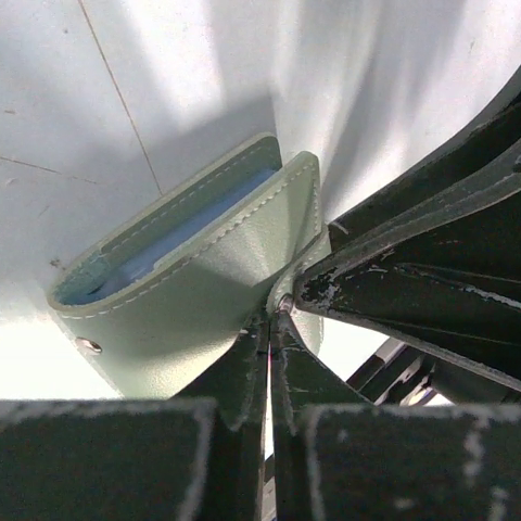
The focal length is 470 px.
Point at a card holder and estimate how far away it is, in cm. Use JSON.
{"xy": [155, 297], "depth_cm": 11.3}
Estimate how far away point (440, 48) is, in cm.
17.8
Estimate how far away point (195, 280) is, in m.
0.120
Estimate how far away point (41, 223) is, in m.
0.100
